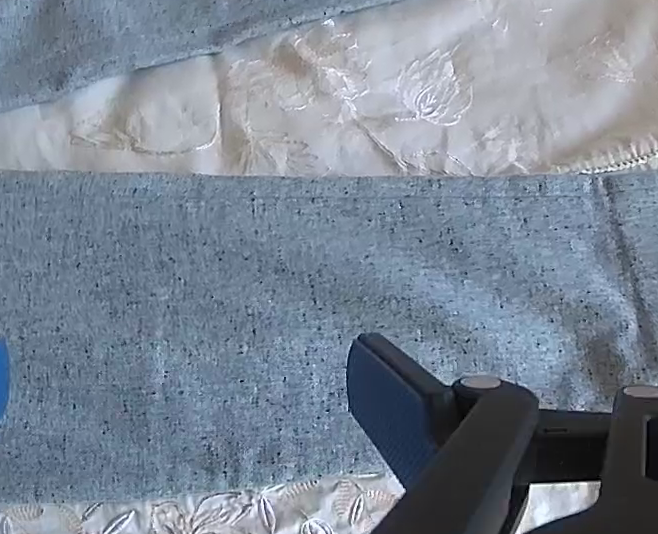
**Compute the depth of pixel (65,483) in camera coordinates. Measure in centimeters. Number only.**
36.1

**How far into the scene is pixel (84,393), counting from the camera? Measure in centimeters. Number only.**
37.8

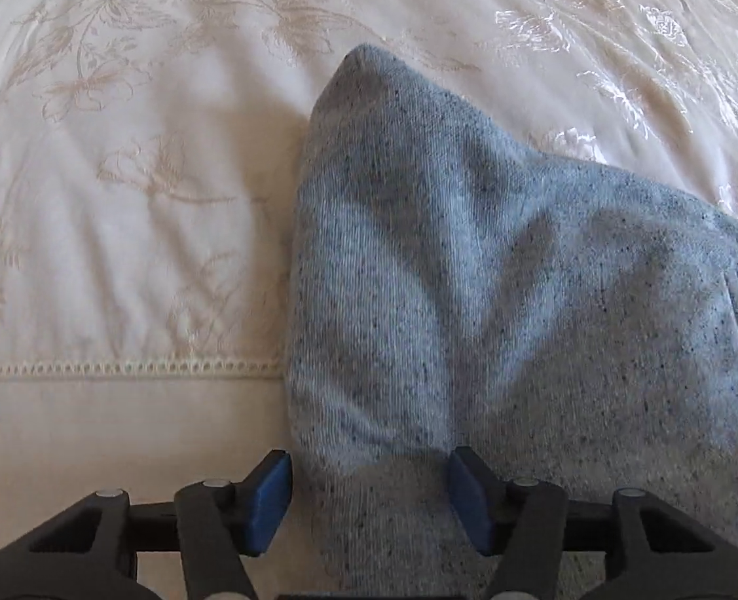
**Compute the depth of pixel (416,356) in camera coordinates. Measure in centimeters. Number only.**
14.9

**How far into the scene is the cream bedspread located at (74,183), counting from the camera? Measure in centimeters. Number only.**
19.6

